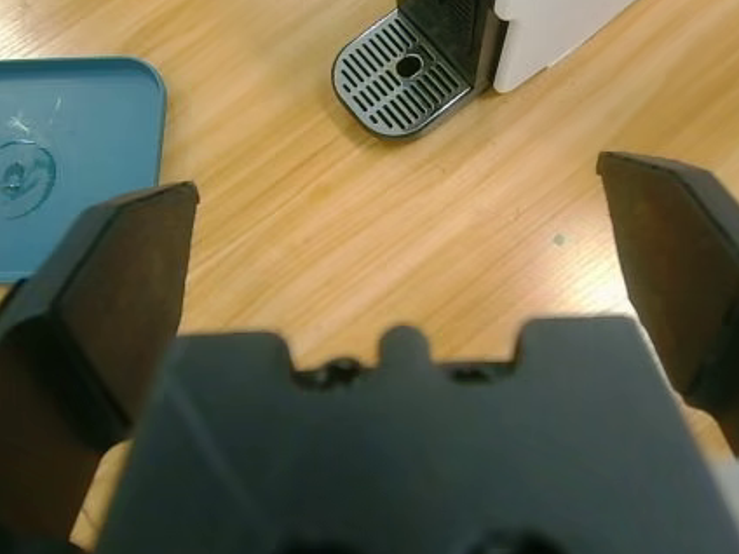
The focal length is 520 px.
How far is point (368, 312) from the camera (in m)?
0.348
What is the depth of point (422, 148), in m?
0.374
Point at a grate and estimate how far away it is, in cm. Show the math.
Location: (393, 77)
Edges: (356, 38), (431, 121)
Size in the image = sqrt((431 - 356)^2 + (121 - 38)^2) = 112 px
Physical size ≈ 8.2 cm
Depth = focal length * physical size / size in the image = 520 * 8.2 / 112 = 38.1 cm
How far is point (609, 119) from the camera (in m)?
0.373
